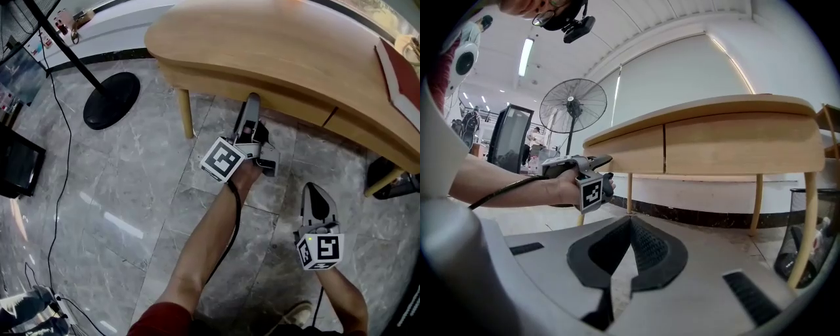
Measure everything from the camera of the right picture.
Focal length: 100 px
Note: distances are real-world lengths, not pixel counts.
distance the spot at (696, 130) and the spot at (650, 85) Answer: 136.1 cm
Guess how far the spot at (713, 197) is from the lens. Answer: 49.3 cm
Find which of the spot at (719, 168) and the spot at (676, 83) lies farther from the camera. Answer: the spot at (676, 83)
What distance is the spot at (540, 190) from the camera at? Answer: 13.0 cm
At what distance from the camera does the spot at (605, 199) appear? Answer: 23.0 cm
please estimate depth for the spot at (650, 85) Answer: 109.6 cm
